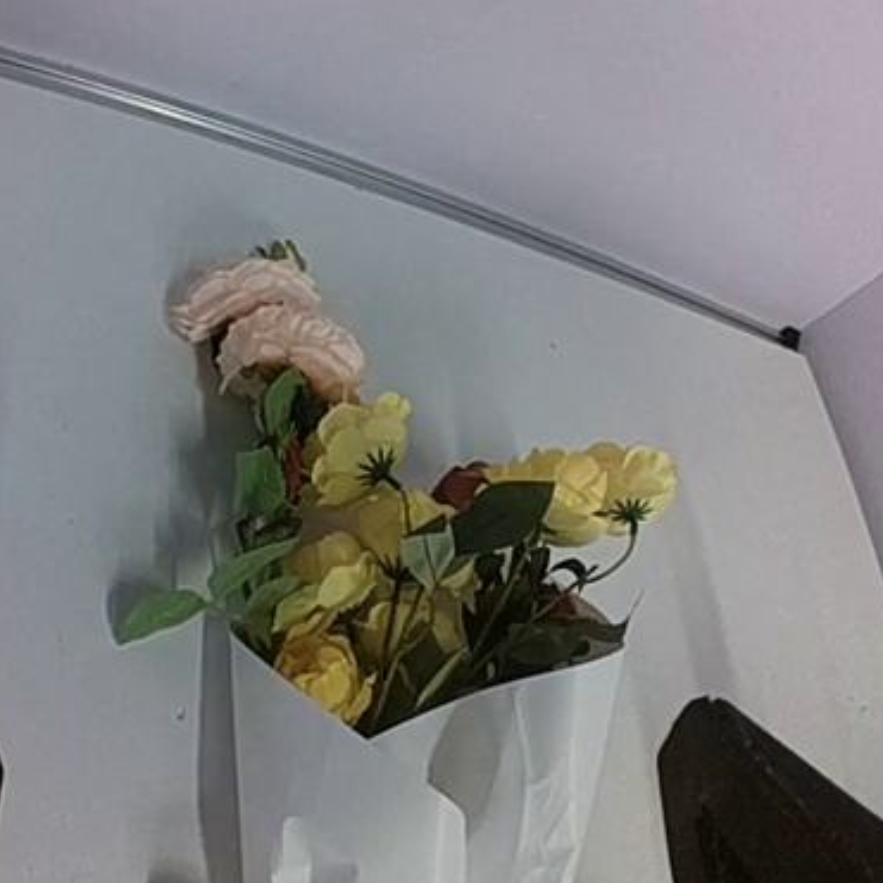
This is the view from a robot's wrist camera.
The side of the gripper that the bouquet @ (x=420, y=612) is on is the right.
The forward offset of the bouquet @ (x=420, y=612) from the gripper's fingertips along the gripper's pointing direction is 20 cm.
